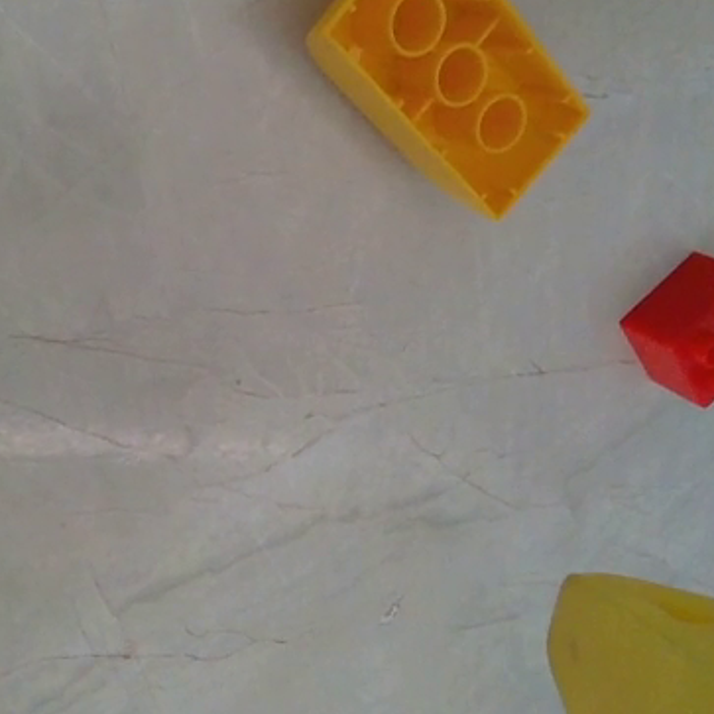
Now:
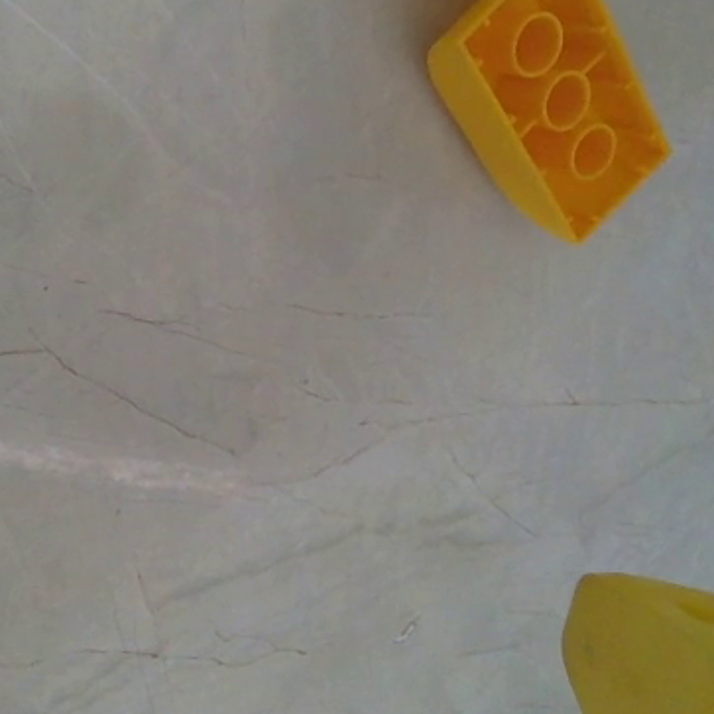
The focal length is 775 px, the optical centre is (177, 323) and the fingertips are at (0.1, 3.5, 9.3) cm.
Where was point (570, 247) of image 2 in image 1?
[492, 222]
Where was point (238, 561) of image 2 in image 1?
[198, 561]
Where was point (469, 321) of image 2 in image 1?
[407, 304]
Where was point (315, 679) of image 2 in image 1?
[300, 666]
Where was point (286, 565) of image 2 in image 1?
[249, 560]
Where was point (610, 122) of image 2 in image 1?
[516, 90]
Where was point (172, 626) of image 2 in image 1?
[139, 628]
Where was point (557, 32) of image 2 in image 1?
[438, 6]
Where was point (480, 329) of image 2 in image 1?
[421, 310]
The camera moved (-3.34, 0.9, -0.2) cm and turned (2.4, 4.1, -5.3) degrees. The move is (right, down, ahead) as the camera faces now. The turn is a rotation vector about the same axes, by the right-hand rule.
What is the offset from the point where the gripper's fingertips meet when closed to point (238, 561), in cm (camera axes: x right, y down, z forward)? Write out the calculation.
Same point in image 1: (198, 561)
Lens distortion: small
Corrected for the turn = (198, 561) rotated by (-2.4, -4.1, 5.3) degrees = (119, 596)
Shift in x = 119 - 238 = -119 px
Pixels from centre = 119 - 177 = -58 px
Depth = (focal length * move right - pixels from centre * move ahead) / shift = (775 * (-3.34) - (-58) * (-0.2)) / (-119) = (-2588.5 - 11.6) / (-119) = -2600.1 / (-119) = 21.8 cm
Right of the camera = (x - centre x) * depth / focal length = (238 - 177) * 21.8 / 775 = 1.7 cm
Down from the camera = (y - centre y) * depth / focal length = (561 - 323) * 21.8 / 775 = 6.7 cm
From the fingertips = (right, down, depth) - fingertips = (1.7, 6.7, 21.8) - (0.1, 3.5, 9.3) = (1.6, 3.2, 12.5) cm
If I closed now, would that point be between the fingertips? no
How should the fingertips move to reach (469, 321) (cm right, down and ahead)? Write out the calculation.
Same point in image 1: (407, 304)
Lens distortion: small
Corrected for the turn = (407, 304) rotated by (-2.4, -4.1, 5.3) degrees = (347, 355)
Shift in x = 347 - 469 = -122 px
Pixels from centre = 347 - 177 = 170 px
Depth = (focal length * move right - pixels from centre * move ahead) / shift = (775 * (-3.34) - 170 * (-0.2)) / (-122) = (-2588.5 - (-34)) / (-122) = -2554.5 / (-122) = 20.9 cm
Right of the camera = (x - centre x) * depth / focal length = (469 - 177) * 20.9 / 775 = 7.9 cm
Down from the camera = (y - centre y) * depth / focal length = (321 - 323) * 20.9 / 775 = -0.1 cm
From the fingertips = (right, down, depth) - fingertips = (7.9, -0.1, 20.9) - (0.1, 3.5, 9.3) = (7.8, -3.6, 11.6) cm
If I closed now, would that point be between the fingertips? no
